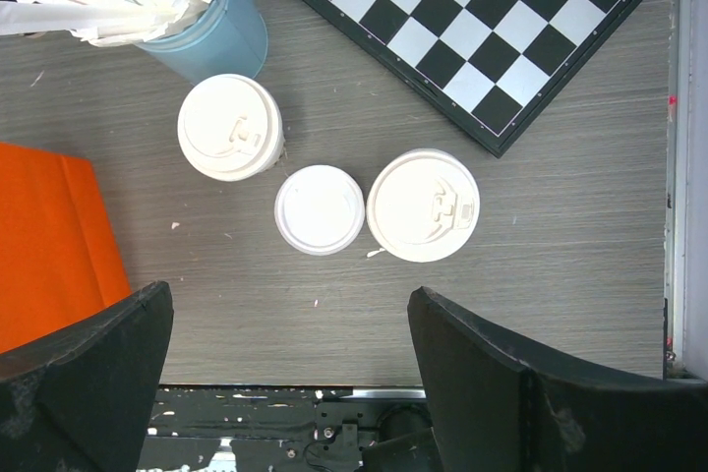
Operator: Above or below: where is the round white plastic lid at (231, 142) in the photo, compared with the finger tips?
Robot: above
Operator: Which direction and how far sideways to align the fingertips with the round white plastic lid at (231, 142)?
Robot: left: 51 millimetres
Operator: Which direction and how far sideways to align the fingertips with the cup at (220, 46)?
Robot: left: 62 millimetres
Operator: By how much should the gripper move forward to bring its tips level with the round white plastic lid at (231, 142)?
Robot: 208 millimetres
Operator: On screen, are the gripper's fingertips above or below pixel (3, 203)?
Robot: below
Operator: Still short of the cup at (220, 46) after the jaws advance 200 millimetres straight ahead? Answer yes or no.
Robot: yes
